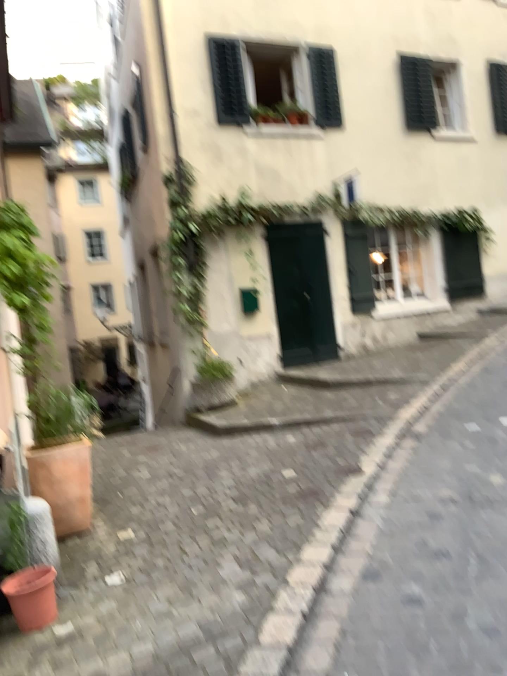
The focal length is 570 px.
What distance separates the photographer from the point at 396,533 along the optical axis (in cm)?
315

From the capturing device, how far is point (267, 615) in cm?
249

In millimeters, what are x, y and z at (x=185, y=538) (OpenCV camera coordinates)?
(-433, 1261, 3527)

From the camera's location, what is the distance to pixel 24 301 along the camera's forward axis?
401 centimetres

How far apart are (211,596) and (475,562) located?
128cm

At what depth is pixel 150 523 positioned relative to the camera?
3.92 m

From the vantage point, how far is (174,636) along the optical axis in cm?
247

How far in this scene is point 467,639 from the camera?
2.18 metres

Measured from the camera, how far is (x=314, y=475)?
420 cm

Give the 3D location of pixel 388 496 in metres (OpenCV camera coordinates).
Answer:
(0.86, 1.03, 3.66)

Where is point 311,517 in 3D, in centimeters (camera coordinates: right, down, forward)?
(35, 111, 348)

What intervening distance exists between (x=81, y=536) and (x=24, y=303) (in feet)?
5.49

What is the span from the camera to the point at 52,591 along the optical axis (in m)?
2.87

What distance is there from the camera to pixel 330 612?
2504 mm

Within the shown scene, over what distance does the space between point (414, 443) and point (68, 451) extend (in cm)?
266
